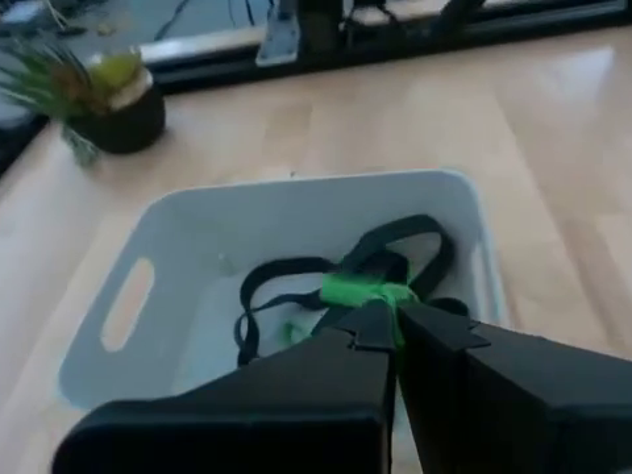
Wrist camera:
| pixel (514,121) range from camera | 0.373 m |
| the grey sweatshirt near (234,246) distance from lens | Not in frame |
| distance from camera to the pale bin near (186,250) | 0.284 m |
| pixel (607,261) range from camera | 0.260 m |
